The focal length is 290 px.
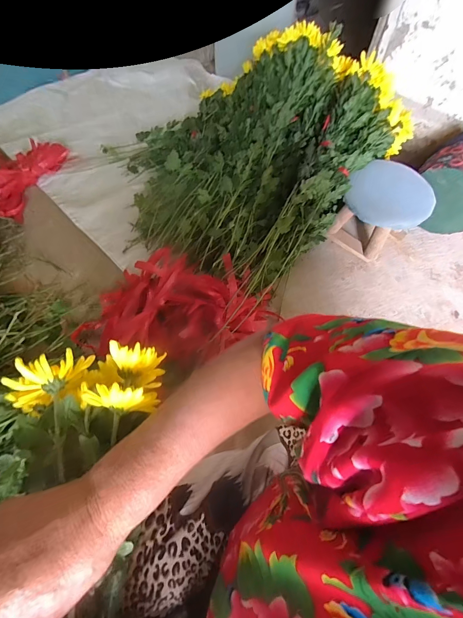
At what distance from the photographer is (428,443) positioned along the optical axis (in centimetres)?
12.4

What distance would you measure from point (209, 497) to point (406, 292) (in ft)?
3.003

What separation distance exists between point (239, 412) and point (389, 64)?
1.344 metres

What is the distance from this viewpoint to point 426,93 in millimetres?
1041

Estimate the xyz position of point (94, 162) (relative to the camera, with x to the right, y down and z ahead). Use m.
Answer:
(-0.579, -0.618, 1.222)

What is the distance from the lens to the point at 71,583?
20.7cm

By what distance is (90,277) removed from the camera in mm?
939

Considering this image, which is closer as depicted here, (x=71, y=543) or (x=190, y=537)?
(x=71, y=543)

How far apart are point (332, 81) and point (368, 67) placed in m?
0.107

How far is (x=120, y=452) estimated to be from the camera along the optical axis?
250mm

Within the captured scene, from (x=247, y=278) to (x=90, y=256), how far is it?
21.43 inches

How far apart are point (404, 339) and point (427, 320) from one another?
876mm

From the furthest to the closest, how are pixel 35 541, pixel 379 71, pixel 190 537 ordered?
pixel 379 71
pixel 190 537
pixel 35 541

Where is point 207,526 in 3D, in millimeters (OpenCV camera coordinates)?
(-27, 244, 324)

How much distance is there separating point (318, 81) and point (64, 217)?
960 millimetres

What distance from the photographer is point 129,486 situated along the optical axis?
231 millimetres

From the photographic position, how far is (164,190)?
3.060 feet

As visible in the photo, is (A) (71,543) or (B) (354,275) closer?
(A) (71,543)

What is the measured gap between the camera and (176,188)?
0.911 meters

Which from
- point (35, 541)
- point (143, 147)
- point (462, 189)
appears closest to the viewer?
point (35, 541)

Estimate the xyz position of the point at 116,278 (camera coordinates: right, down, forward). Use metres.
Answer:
(-0.379, -0.101, 0.950)

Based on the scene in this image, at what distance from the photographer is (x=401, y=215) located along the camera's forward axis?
100.0cm

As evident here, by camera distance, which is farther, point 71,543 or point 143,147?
point 143,147
